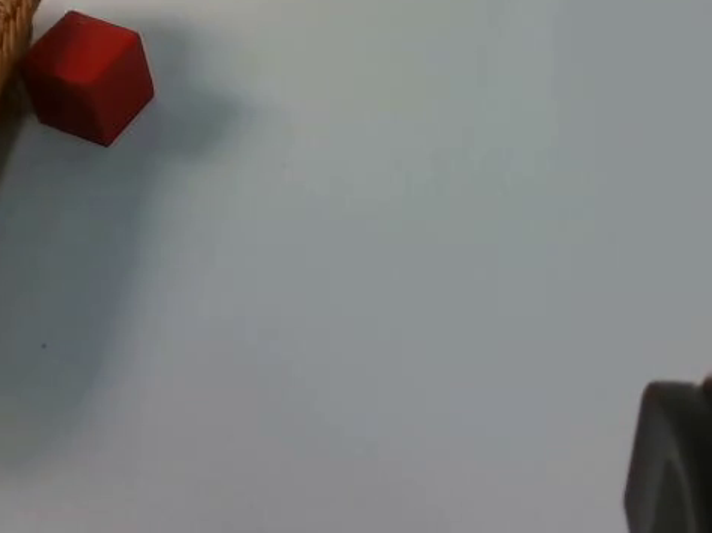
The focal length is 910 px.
depth of the cube @ [85, 73]	19.9 inches
the cube @ [85, 73] - width	2.6 inches
